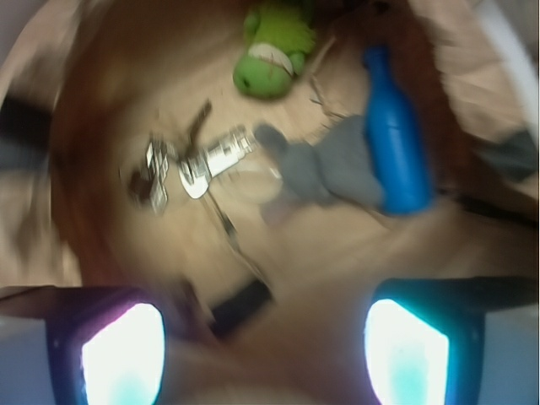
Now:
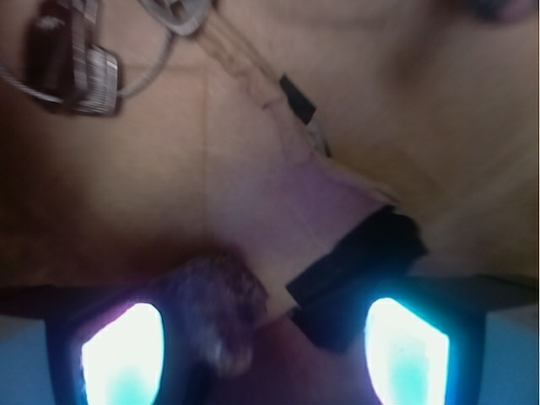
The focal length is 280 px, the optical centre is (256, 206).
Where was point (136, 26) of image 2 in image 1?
[176, 184]
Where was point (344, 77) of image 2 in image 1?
[244, 220]
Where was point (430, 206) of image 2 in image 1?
[273, 279]
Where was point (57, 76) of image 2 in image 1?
[141, 190]
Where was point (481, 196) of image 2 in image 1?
[295, 280]
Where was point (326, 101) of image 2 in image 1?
[236, 227]
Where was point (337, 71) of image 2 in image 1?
[241, 217]
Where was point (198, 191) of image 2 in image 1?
[178, 248]
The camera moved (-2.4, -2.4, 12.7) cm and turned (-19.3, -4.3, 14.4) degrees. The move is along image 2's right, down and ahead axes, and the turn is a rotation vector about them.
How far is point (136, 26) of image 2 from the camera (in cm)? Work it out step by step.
Match in image 1: (176, 184)
Lens distortion: too large to triangulate
Depth ≈ 7.0 cm
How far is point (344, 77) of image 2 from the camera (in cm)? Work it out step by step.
Match in image 1: (244, 220)
Lens distortion: small
With the camera's turn undone = (244, 220) rotated by (19.3, 4.3, -14.4) degrees = (257, 124)
Parallax in x = 257 - 344 = -87 px
Pixels from centre = 257 - 256 = 1 px
Depth = (focal length × move right - pixels from centre × move ahead) / parallax = (280 × (-2.4) - 1 × 12.7) / (-87) = (-672 - 12.7) / (-87) = -684.7 / (-87) = 7.9 cm
